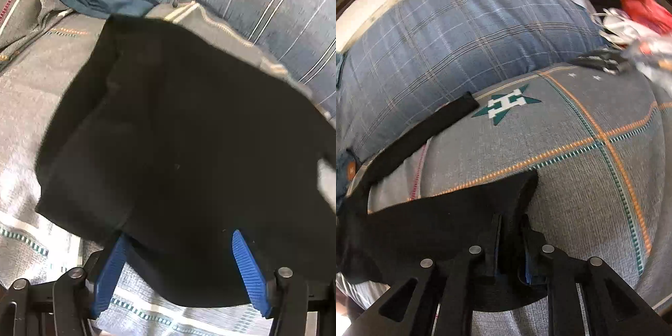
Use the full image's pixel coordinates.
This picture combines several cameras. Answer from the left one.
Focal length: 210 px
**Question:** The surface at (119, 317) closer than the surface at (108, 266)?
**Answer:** Nope.

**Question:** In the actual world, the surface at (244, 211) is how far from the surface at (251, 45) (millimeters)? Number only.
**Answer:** 317

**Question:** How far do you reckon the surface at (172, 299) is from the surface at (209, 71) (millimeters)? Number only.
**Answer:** 205

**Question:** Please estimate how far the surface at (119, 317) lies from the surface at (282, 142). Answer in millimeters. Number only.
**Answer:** 230

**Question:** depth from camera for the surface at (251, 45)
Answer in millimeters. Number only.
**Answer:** 310

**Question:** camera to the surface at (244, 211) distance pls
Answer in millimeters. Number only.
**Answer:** 162

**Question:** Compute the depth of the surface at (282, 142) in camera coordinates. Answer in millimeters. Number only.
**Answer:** 196

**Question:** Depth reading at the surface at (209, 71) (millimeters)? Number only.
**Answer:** 185

